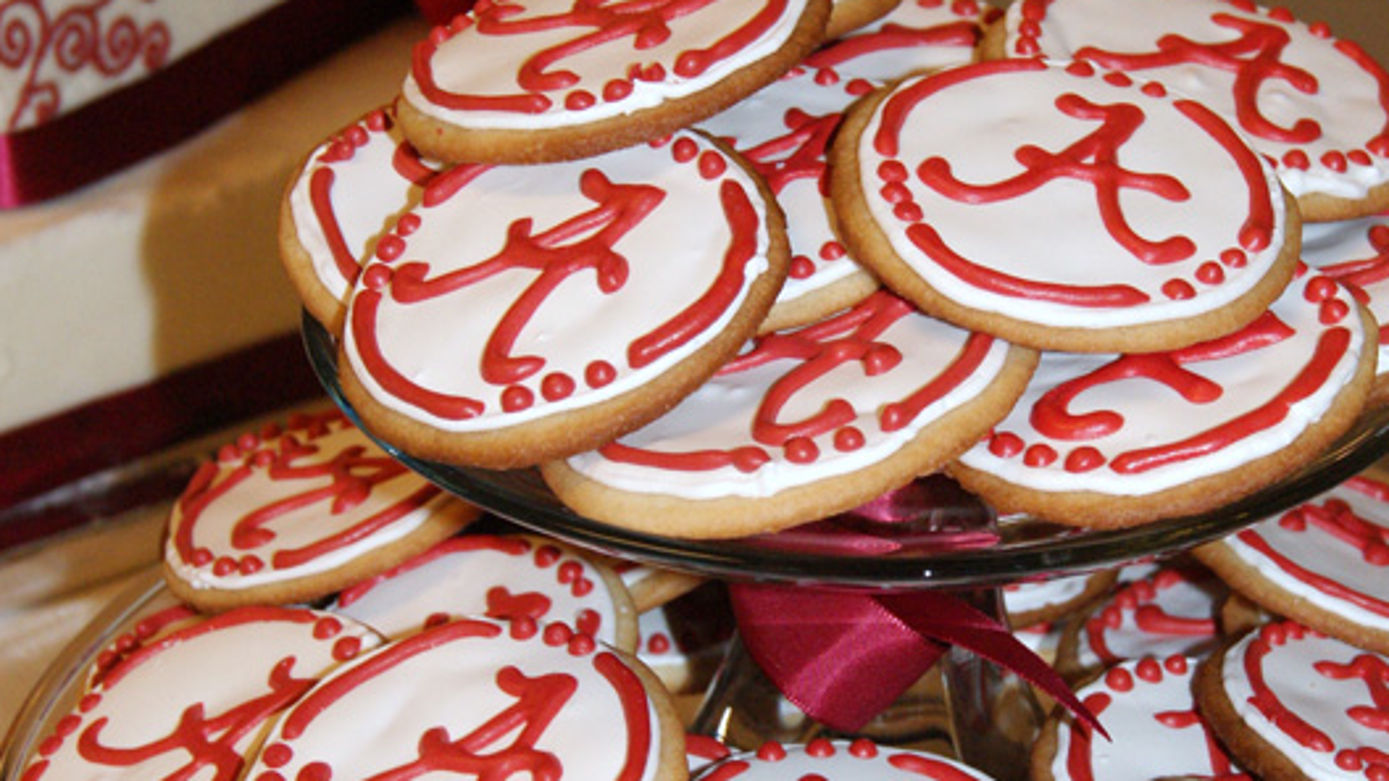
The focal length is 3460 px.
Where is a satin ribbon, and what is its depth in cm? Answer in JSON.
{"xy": [877, 645], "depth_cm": 56.9}
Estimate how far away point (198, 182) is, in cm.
81.4
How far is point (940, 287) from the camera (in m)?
0.528
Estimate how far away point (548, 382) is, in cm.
52.0
